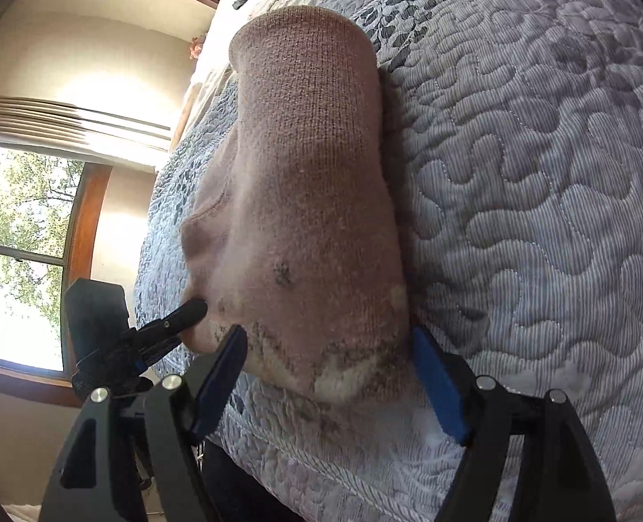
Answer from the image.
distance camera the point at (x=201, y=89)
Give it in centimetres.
The point at (x=201, y=89) sits about 73 centimetres away.
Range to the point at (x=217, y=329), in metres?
Estimated at 0.20 metres.
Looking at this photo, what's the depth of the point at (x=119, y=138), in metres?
Maybe 1.11 metres.
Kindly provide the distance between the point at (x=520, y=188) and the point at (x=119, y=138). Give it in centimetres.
Just about 172 centimetres.
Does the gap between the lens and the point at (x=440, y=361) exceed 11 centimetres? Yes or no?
No
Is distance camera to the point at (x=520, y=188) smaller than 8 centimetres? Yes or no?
No
